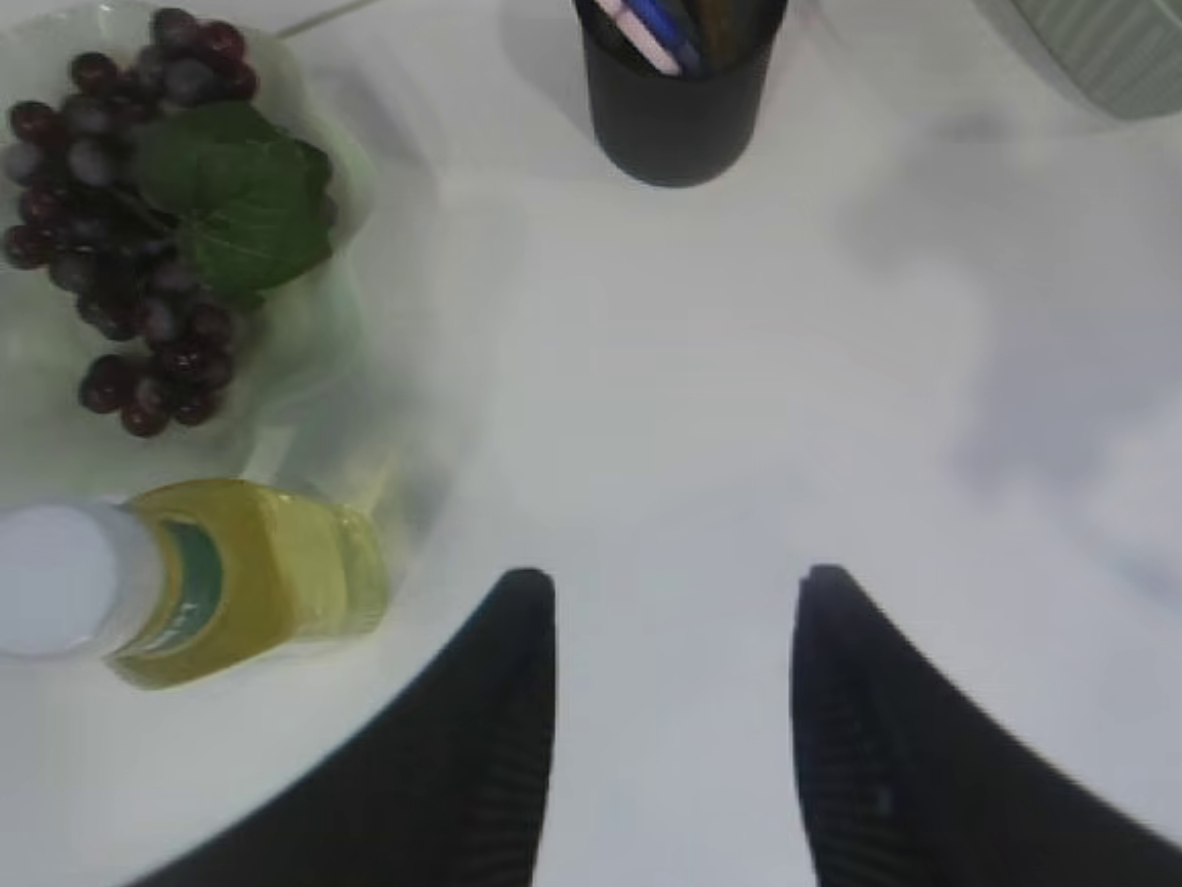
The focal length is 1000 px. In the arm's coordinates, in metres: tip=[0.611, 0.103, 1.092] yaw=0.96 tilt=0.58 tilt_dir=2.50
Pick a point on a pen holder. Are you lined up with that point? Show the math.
Pen holder: at (670, 130)
Spot straight below the gripper: (648, 605)
Error right in the picture ≈ 0.006 m
Error up in the picture ≈ 0.195 m
Picture right, in the arm's axes = (cos(yaw), sin(yaw)) = (cos(0.96), sin(0.96)) = (0.574, 0.819)
Picture up, in the arm's axes = (-sin(yaw), cos(yaw)) = (-0.819, 0.574)
Move = error right · picture right + error up · picture up = 0.006 · (0.574, 0.819) + 0.195 · (-0.819, 0.574) = (-0.156, 0.117) m
Goal = tip + move = (0.611, 0.103) + (-0.156, 0.117) = (0.455, 0.220) m
Distance to move = √((-0.156)² + 0.117²) = 0.195 m
Lined up (within 0.02 m)? 0.195 ≥ 0.02, so no
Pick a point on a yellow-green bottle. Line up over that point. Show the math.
Yellow-green bottle: at (175, 584)
Spot straight below the gripper: (648, 605)
Error right in the picture ≈ -0.127 m
Error up in the picture ≈ 0.007 m
Picture right, in the arm's axes = (cos(yaw), sin(yaw)) = (cos(0.96), sin(0.96)) = (0.574, 0.819)
Picture up, in the arm's axes = (-sin(yaw), cos(yaw)) = (-0.819, 0.574)
Move = error right · picture right + error up · picture up = -0.127 · (0.574, 0.819) + 0.007 · (-0.819, 0.574) = (-0.079, -0.100) m
Goal = tip + move = (0.611, 0.103) + (-0.079, -0.100) = (0.532, 0.003) m
Distance to move = √((-0.079)² + (-0.100)²) = 0.127 m
Lined up before moving (within 0.02 m)? 0.127 ≥ 0.02, so no
